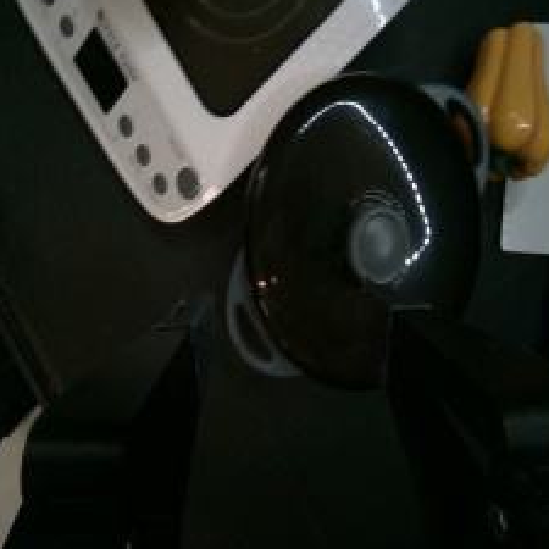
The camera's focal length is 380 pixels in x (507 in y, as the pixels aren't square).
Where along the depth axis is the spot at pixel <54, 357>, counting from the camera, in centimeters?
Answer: 23.9 centimeters from the camera.
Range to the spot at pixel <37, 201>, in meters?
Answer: Looks like 0.229 meters.
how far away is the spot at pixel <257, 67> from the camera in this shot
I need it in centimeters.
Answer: 19.8 centimeters or so.
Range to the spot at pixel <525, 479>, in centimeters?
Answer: Roughly 7.2 centimeters.
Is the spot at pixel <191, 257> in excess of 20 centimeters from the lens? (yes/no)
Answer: Yes.
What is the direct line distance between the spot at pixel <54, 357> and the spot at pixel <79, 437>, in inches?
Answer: 7.7 inches or so.
